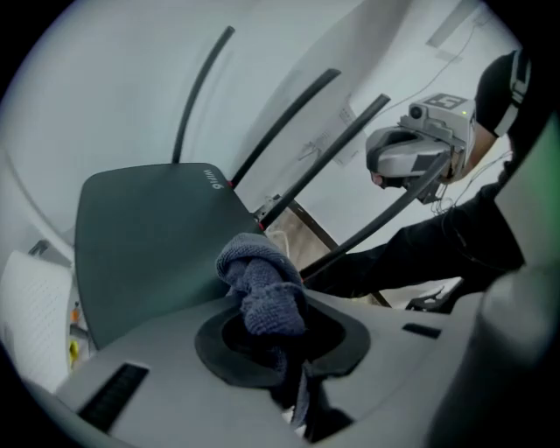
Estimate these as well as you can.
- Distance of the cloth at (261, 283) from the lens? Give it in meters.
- approximately 0.071 m
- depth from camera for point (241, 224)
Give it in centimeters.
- approximately 14.9 cm
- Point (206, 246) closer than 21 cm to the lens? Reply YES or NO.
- YES
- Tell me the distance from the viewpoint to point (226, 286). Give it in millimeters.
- approximately 110 mm
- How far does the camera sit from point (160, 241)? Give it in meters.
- approximately 0.093 m
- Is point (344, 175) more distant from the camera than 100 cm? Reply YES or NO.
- NO
